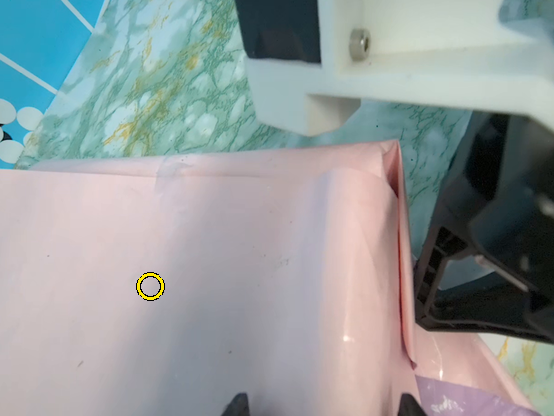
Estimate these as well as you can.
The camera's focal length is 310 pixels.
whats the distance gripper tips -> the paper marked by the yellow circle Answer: Around 7.8 cm
